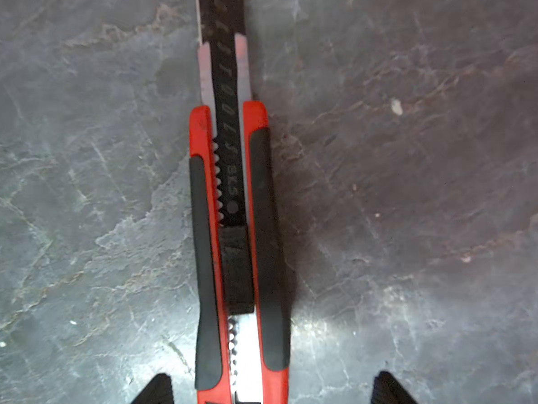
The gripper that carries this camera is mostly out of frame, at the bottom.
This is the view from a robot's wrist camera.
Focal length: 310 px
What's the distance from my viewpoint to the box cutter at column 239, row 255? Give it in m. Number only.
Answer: 0.115
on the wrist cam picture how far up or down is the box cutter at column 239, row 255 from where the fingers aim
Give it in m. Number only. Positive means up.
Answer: 0.024
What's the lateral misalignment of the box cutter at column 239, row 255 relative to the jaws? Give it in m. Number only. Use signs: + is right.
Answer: -0.010
